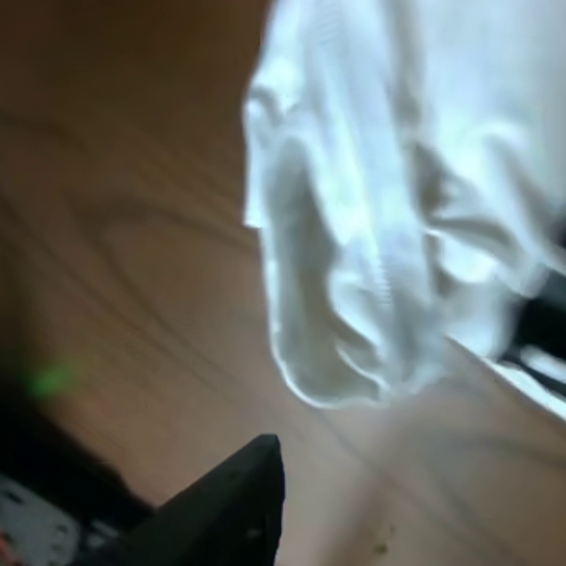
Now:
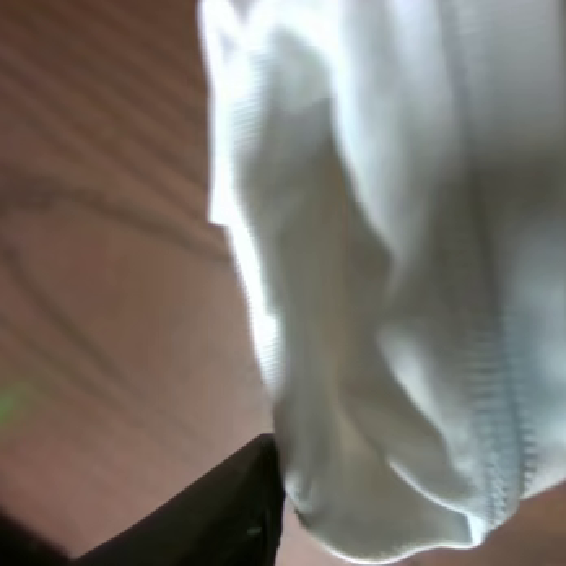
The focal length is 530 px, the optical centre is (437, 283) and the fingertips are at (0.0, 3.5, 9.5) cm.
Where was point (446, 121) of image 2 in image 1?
[359, 183]
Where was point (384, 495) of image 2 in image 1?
[334, 370]
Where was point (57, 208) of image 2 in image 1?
[149, 223]
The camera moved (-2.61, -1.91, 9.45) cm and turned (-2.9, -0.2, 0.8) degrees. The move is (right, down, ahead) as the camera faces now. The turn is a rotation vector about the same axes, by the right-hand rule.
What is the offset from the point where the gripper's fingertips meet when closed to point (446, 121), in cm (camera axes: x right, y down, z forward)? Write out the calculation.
Match in image 1: (359, 183)
Lens distortion: small
With the camera's turn undone = (359, 183) rotated by (2.9, 0.2, -0.8) degrees = (358, 156)
Disparity in x = 358 - 446 = -88 px
Pixels from centre = 358 - 437 = -79 px
Depth = (focal length · move right - pixels from centre · move ahead) / disparity = (530 · (-2.61) - (-79) · 9.45) / (-88) = (-1383.3 - (-746.55)) / (-88) = -636.75 / (-88) = 7.2 cm
Right of the camera = (x - centre x) · depth / focal length = (446 - 437) · 7.2 / 530 = 0.1 cm
Down from the camera = (y - centre y) · depth / focal length = (121 - 283) · 7.2 / 530 = -2.2 cm
Offset = (right, down, depth) - fingertips = (0.1, -2.2, 7.2) - (0.0, 3.5, 9.5) = (0.1, -5.7, -2.3) cm
Is that point where the fingertips would close? no
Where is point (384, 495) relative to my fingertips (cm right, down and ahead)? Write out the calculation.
Match in image 1: (334, 370)
Lens distortion: small
With the camera's turn undone = (334, 370) rotated by (2.9, 0.2, -0.8) degrees = (338, 344)
Disparity in y = 344 - 495 = -151 px
Pixels from centre = 344 - 283 = 61 px
Depth = (focal length · move down - pixels from centre · move ahead) / disparity = (530 · (-1.91) - 61 · 9.45) / (-151) = (-1012.3 - 576.45) / (-151) = -1588.75 / (-151) = 10.5 cm
Right of the camera = (x - centre x) · depth / focal length = (384 - 437) · 10.5 / 530 = -1.1 cm
Down from the camera = (y - centre y) · depth / focal length = (495 - 283) · 10.5 / 530 = 4.2 cm
Offset = (right, down, depth) - fingertips = (-1.1, 4.2, 10.5) - (0.0, 3.5, 9.5) = (-1.1, 0.7, 1.0) cm
Is that point where the fingertips would close? maybe
